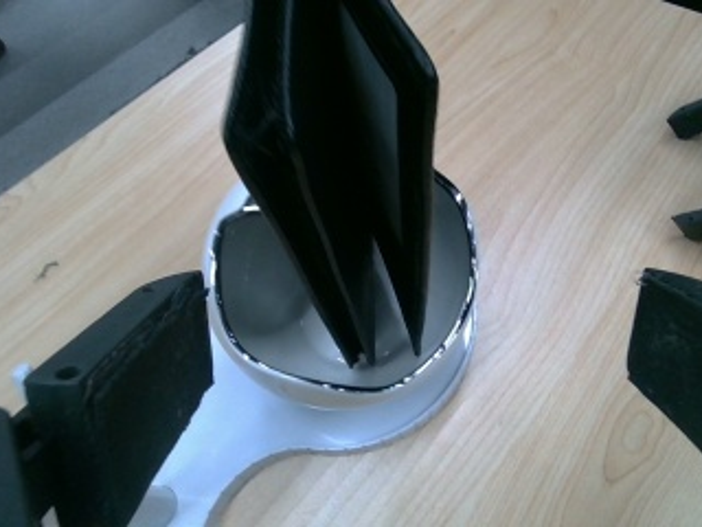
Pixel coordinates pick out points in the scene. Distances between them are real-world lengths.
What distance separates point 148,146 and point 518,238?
0.307 metres

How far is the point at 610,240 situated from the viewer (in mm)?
307

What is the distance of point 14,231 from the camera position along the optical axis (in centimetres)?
37.6

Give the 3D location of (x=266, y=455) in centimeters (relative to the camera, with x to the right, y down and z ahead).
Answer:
(-4.5, 10.4, 25.8)

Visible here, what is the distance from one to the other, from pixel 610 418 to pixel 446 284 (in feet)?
0.389

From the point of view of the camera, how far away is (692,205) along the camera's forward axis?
312 mm

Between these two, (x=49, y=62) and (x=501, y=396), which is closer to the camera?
(x=501, y=396)

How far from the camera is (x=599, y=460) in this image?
0.245 meters

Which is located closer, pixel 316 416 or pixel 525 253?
pixel 316 416

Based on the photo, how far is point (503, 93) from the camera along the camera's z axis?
15.12 inches

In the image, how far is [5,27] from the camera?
1565 millimetres

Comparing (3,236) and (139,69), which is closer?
(3,236)

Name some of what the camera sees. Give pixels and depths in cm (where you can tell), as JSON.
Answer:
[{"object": "black wallet", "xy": [332, 165]}, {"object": "white bowl", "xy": [343, 372], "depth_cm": 26.3}]

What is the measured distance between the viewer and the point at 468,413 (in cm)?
26.6

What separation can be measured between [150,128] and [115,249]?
121 mm

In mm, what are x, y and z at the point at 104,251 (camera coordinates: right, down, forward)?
(-181, -9, 355)

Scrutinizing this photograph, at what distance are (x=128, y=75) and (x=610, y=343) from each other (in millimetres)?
1483

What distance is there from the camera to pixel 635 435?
248 millimetres
